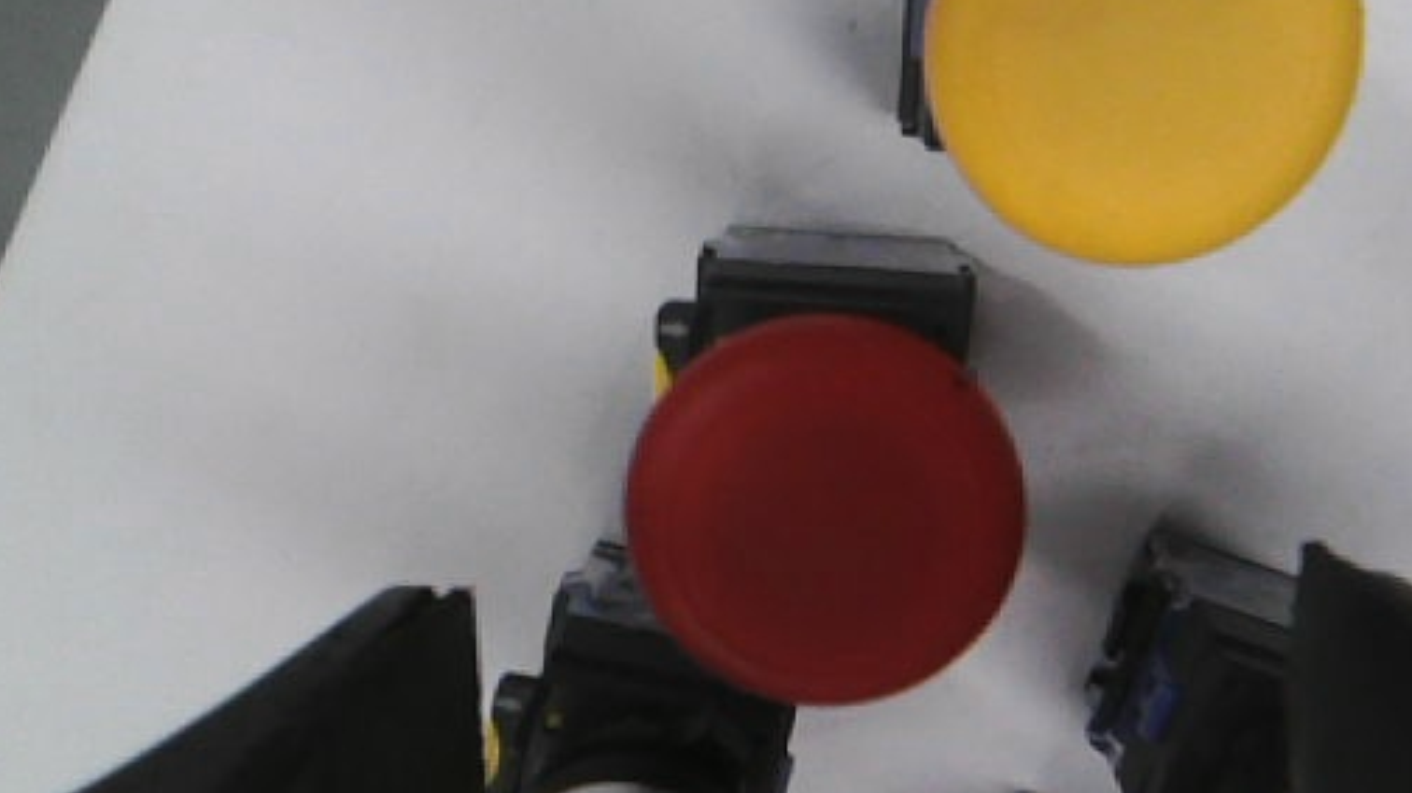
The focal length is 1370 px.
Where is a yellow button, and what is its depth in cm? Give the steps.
Position in the image: (1144, 35)
Endpoints: (925, 40), (1360, 40)
Size in the image = 1360 − 925 = 435 px
True size ≈ 3.8 cm
Distance = focal length × true size / size in the image = 1370 × 3.8 / 435 = 12.0 cm
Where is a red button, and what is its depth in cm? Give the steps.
Position in the image: (827, 477)
Endpoints: (628, 509), (1023, 509)
Size in the image = 1023 − 628 = 395 px
True size ≈ 3.8 cm
Distance = focal length × true size / size in the image = 1370 × 3.8 / 395 = 13.2 cm
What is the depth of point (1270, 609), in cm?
19.4
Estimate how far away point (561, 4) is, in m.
0.190
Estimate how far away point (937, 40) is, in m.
0.121
